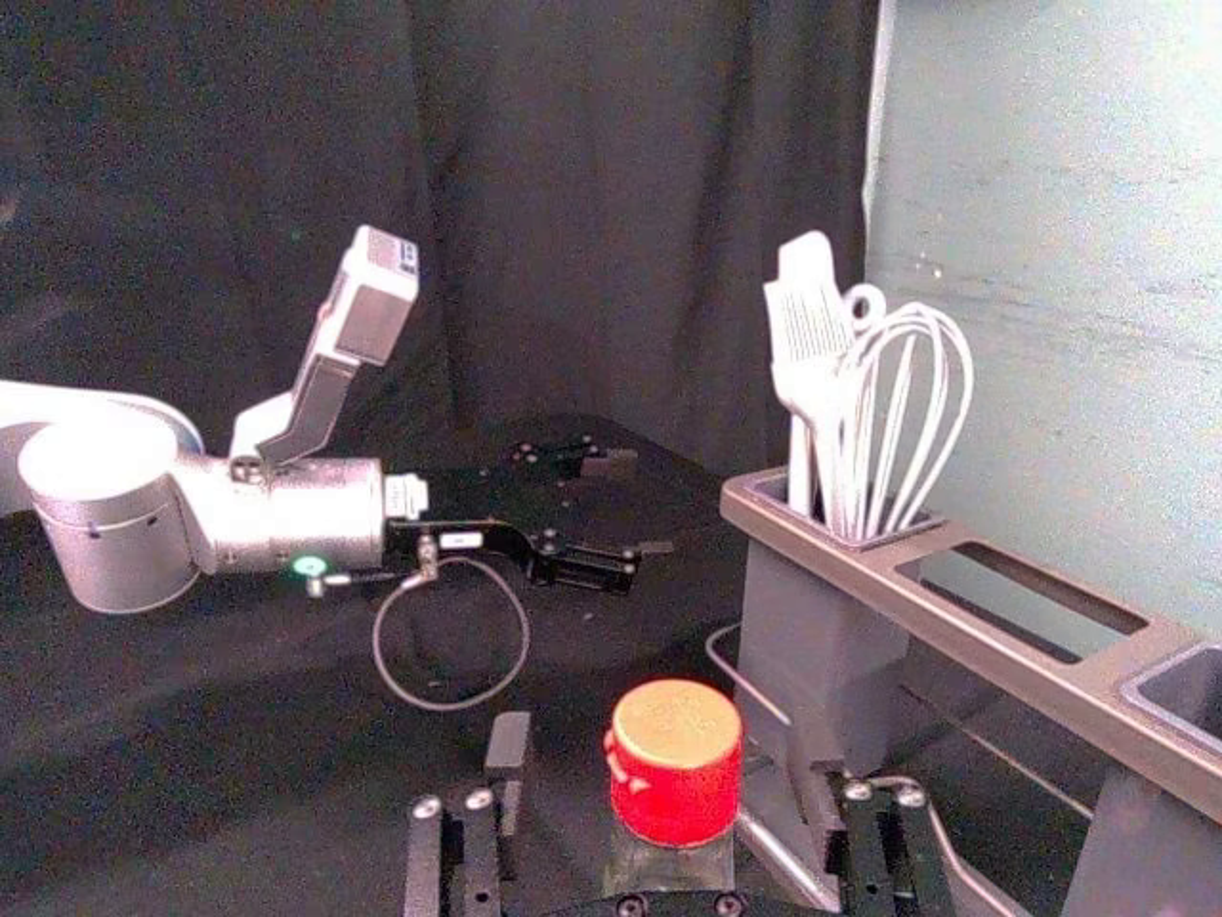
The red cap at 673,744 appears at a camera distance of 15.8 centimetres.
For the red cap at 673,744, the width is 2.8 centimetres.
